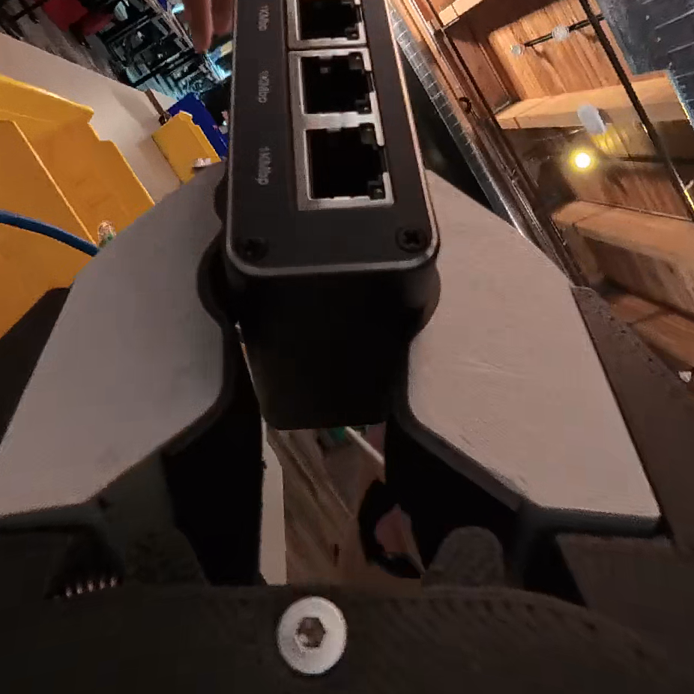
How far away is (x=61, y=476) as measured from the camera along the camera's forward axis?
70 mm

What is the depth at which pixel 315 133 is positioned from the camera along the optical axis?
0.289ft

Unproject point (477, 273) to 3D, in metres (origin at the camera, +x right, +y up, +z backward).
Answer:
(0.020, 0.013, -0.096)

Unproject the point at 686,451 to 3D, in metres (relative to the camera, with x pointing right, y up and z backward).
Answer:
(0.038, -0.010, -0.074)

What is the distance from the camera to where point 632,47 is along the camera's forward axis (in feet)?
8.432

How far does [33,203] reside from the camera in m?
0.339

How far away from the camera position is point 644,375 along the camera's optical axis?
82mm

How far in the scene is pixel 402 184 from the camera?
0.276 feet

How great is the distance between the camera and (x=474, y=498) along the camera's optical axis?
0.235 ft

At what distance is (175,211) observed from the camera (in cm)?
10.6

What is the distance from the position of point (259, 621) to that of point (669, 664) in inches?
1.31

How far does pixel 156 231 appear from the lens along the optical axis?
10.2 cm

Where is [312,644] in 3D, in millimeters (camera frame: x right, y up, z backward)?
(-3, -24, -60)
